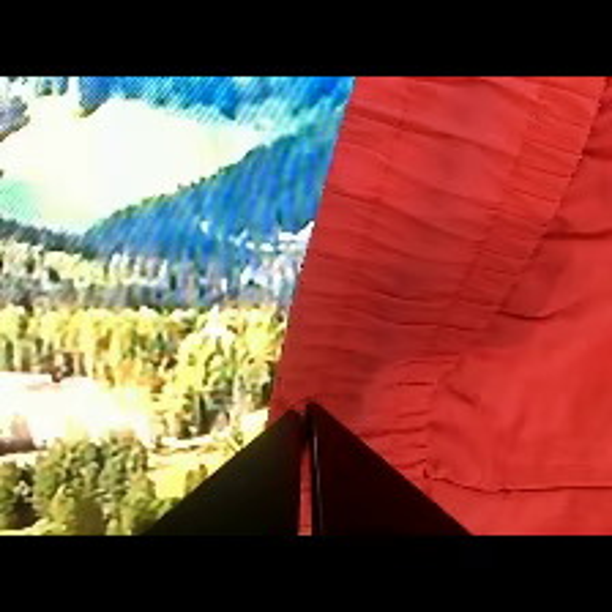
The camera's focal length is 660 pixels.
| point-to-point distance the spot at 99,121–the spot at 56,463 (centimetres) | 10.2 |
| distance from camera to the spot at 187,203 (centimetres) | 20.0 |
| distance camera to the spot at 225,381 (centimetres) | 20.0 |
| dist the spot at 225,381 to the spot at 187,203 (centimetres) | 5.5 |
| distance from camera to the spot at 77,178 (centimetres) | 19.2 |
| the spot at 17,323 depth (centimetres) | 18.8 |
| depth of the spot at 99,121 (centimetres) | 19.1 |
